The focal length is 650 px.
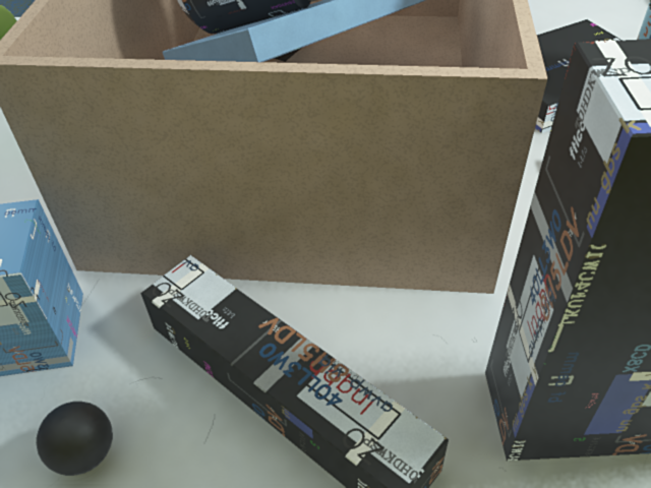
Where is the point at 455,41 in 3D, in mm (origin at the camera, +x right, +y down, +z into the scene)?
(136, -213, 677)

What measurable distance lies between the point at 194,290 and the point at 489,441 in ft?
0.652

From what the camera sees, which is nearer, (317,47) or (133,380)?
(133,380)

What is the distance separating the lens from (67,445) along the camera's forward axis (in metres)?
0.340

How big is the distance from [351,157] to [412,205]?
0.052 metres

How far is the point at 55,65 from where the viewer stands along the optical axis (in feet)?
1.138

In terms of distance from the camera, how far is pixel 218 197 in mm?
406

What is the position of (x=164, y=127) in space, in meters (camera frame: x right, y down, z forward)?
(-0.092, -0.067, 0.370)

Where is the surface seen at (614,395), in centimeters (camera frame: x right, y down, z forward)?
(14.1, 7.4, 31.5)

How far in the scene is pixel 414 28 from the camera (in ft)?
2.289

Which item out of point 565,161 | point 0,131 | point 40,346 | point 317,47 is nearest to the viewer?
point 565,161

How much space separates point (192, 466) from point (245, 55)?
0.259 metres

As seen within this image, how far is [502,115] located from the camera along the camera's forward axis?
342mm

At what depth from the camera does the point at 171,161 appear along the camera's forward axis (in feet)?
1.272

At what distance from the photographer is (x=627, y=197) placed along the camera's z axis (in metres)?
0.219

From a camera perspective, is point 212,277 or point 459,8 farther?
point 459,8

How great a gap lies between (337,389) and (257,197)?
0.422 ft

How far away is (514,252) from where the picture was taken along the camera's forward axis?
0.473 metres

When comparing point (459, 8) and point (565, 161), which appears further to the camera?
point (459, 8)

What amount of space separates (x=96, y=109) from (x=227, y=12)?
0.479ft

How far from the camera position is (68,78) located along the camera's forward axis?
352 mm

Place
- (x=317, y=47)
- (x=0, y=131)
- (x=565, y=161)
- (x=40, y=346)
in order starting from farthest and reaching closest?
(x=317, y=47)
(x=0, y=131)
(x=40, y=346)
(x=565, y=161)

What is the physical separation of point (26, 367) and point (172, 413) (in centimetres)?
10.1
